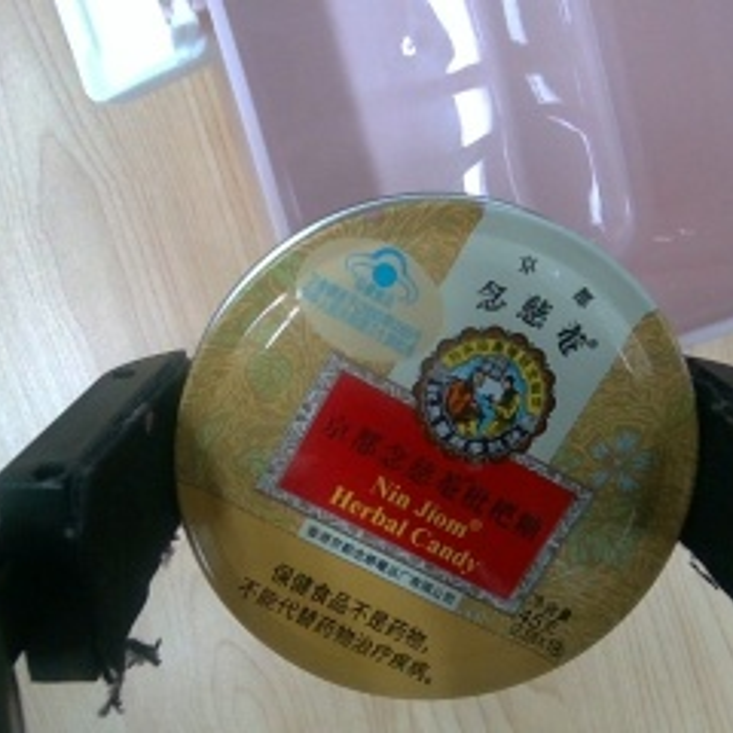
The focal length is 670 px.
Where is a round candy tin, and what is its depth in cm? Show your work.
Pixel: (438, 435)
Endpoints: (178, 445), (694, 445)
Span in pixels = 694 - 178 = 516 px
Physical span ≈ 6.5 cm
Depth = focal length × physical span / span in pixels = 670 × 6.5 / 516 = 8.4 cm
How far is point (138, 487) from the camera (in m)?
0.08
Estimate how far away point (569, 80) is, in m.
0.26
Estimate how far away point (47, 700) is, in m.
0.26
